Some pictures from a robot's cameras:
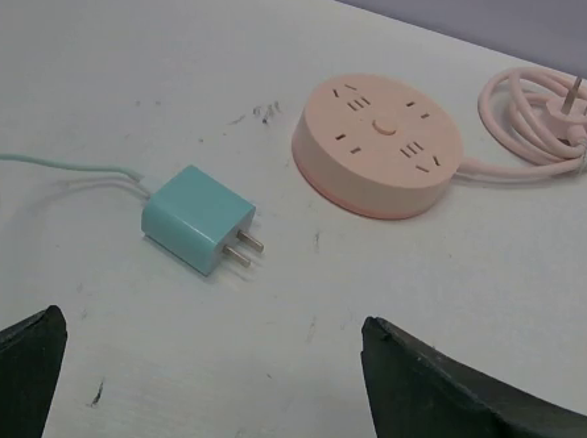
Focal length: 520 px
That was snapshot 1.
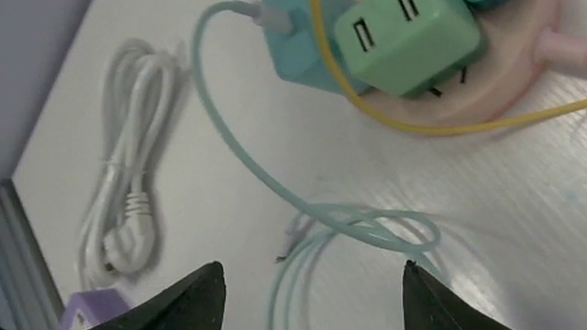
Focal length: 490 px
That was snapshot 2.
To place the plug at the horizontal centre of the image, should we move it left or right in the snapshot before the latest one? right
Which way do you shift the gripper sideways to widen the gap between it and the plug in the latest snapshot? left
